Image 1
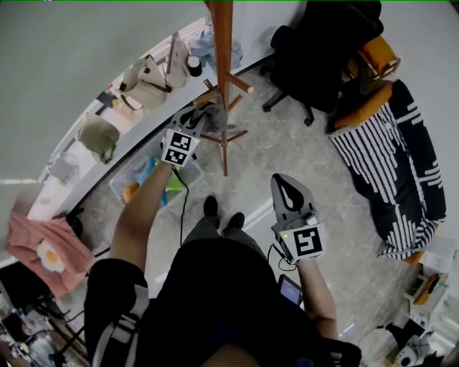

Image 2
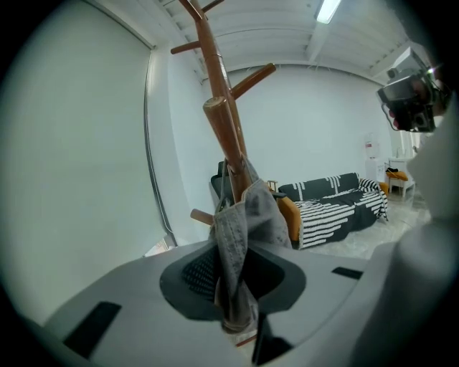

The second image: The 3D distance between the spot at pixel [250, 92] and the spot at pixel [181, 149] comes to 179.1 cm.
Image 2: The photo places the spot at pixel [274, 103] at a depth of 156.3 cm.
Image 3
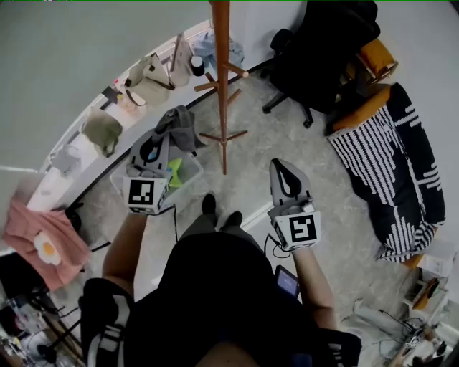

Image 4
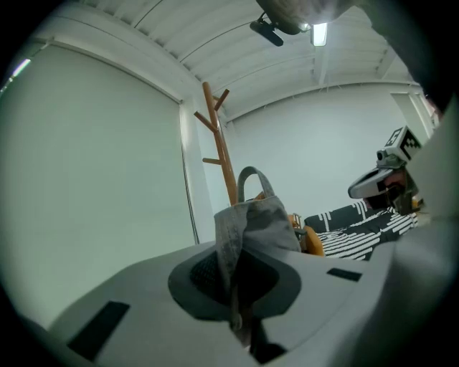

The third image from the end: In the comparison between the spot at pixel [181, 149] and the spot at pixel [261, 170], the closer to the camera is the spot at pixel [181, 149].
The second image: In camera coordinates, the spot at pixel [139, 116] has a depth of 65.5 cm.
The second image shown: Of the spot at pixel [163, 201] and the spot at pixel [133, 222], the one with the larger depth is the spot at pixel [163, 201].
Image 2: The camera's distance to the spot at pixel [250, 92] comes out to 159.4 cm.
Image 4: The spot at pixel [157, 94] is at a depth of 96.0 cm.
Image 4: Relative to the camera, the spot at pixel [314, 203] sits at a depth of 154.5 cm.
